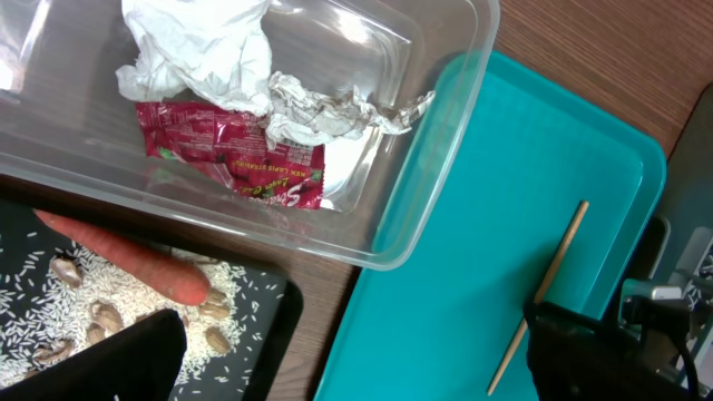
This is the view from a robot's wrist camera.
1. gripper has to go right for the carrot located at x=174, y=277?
No.
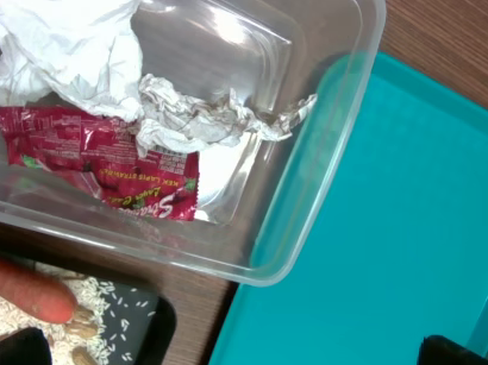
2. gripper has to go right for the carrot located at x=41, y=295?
No.
